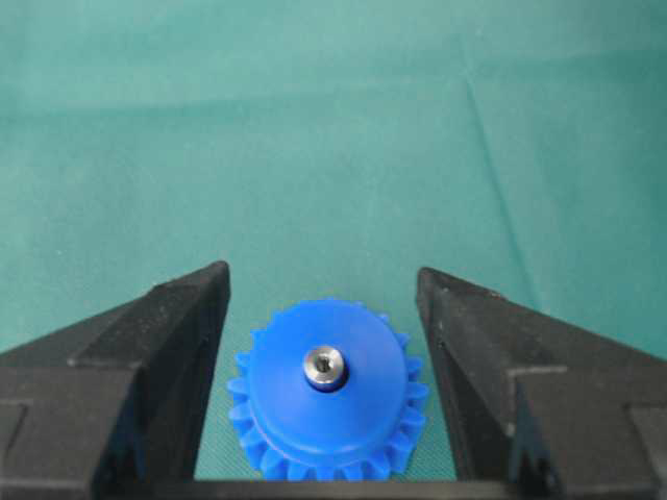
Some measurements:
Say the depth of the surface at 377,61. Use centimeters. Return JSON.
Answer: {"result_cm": 33.3}
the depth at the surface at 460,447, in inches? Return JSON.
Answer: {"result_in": 5.3}
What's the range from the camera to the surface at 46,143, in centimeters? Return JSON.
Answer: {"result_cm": 30.8}
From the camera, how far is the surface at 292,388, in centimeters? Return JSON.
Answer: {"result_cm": 20.4}
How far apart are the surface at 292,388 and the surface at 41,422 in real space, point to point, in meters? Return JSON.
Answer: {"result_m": 0.128}
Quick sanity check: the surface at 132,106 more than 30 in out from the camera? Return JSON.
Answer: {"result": false}
